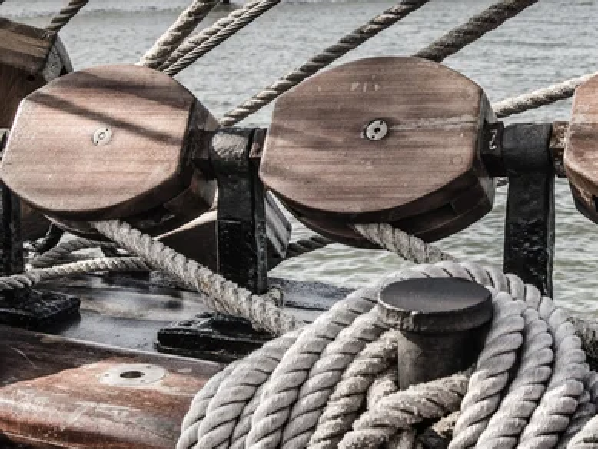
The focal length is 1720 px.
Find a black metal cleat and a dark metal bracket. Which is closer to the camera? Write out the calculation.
Black metal cleat: at (435, 325), depth ≈ 127.1 cm
Dark metal bracket: at (234, 245), depth ≈ 172.2 cm
Compare the depths: 127.1 < 172.2
Closer: black metal cleat
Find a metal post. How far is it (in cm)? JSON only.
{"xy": [529, 205], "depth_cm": 160.3}
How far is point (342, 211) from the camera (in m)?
1.586
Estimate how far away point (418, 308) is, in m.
1.275
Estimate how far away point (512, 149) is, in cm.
159.0
